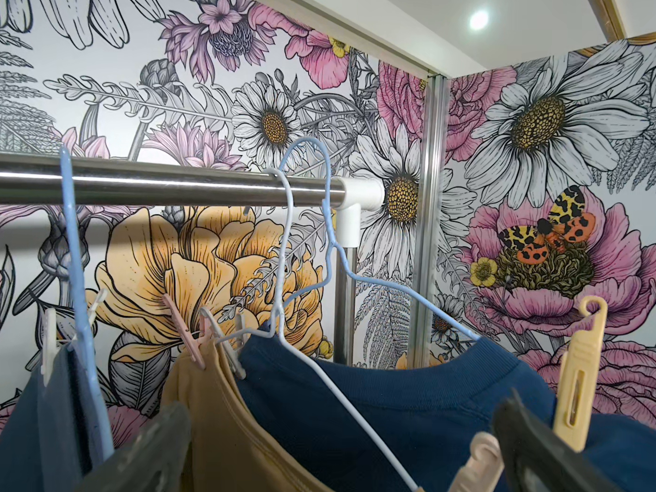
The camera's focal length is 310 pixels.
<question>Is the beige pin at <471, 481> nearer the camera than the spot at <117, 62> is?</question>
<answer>Yes.</answer>
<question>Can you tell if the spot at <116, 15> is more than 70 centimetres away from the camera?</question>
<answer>No.</answer>
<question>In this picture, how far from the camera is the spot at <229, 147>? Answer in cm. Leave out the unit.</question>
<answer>43.7</answer>
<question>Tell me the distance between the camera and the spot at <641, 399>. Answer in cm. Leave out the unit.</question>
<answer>47.1</answer>
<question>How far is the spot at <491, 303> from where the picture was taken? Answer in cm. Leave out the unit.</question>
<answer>64.3</answer>
